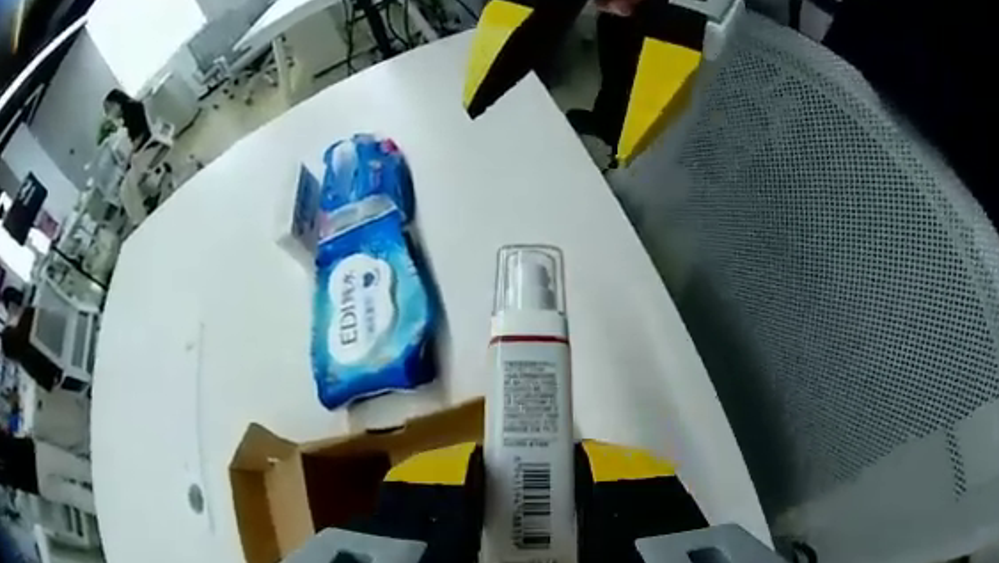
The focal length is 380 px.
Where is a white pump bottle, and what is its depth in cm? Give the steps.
Position in the image: (529, 389)
Opposite edges: (485, 418), (572, 418)
Size in the image = 572 − 485 = 87 px
Actual size ≈ 2.6 cm
Depth = focal length × actual size ÷ size in the image = 380 × 2.6 ÷ 87 = 11.4 cm
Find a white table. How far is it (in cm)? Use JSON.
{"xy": [217, 283], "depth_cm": 40.4}
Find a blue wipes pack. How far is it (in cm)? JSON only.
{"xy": [368, 293], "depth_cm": 31.2}
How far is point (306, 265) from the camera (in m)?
0.38
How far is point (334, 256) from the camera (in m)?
0.34
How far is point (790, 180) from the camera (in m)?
0.21
